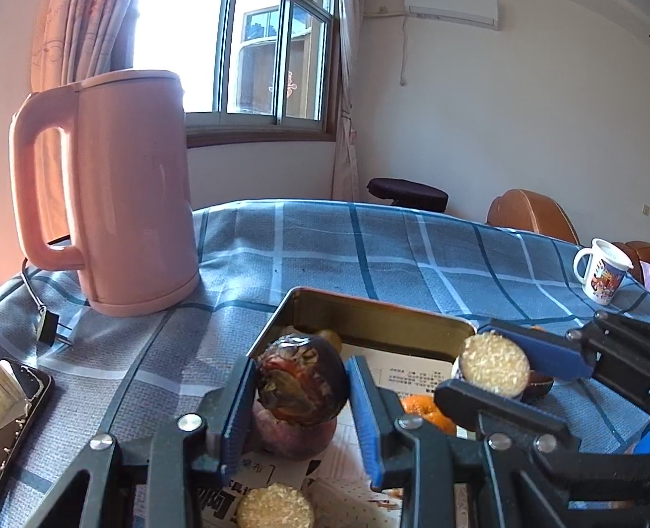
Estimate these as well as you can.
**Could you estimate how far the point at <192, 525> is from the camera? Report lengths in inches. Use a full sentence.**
The depth of the point at <192, 525> is 1.5 in.

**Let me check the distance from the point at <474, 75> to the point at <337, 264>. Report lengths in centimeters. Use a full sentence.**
The distance of the point at <474, 75> from the point at <337, 264> is about 247.4 cm.

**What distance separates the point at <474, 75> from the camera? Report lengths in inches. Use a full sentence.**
The point at <474, 75> appears at a camera distance of 74.3 in.

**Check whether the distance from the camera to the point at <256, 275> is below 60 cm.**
yes

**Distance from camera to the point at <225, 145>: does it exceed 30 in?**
yes

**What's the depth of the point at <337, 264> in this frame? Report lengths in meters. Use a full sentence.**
Relative to the camera, the point at <337, 264> sits at a depth of 0.363 m.

